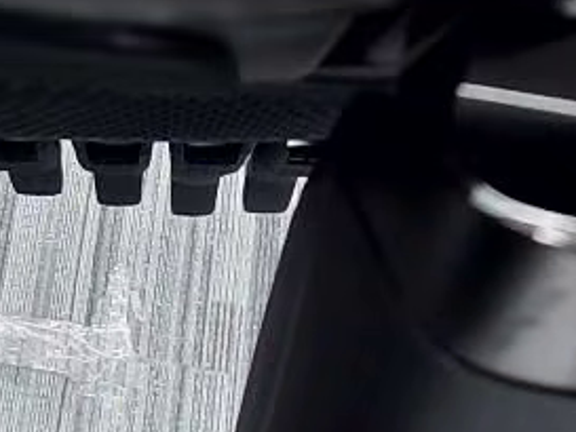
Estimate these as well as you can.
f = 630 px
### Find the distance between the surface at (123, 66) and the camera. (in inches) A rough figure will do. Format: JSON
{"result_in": 2}

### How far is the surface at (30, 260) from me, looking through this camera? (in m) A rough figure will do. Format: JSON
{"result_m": 0.59}

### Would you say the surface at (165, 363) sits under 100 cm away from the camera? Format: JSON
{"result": true}

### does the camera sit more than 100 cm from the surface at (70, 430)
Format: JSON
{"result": false}

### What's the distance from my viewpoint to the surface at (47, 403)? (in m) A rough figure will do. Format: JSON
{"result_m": 0.56}

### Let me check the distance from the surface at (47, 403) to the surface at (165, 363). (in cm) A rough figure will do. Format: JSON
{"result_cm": 13}

